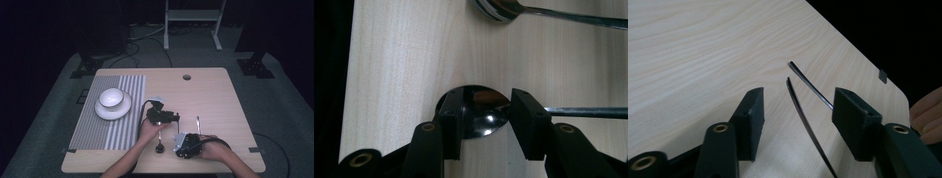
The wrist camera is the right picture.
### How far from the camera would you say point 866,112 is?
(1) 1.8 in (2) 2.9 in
(2)

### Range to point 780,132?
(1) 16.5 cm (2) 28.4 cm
(1)

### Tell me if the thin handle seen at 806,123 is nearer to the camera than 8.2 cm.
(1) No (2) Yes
(1)

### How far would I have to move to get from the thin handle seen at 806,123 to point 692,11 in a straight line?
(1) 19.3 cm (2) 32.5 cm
(1)

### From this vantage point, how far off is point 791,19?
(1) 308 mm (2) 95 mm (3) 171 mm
(1)

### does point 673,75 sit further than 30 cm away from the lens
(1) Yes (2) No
(2)

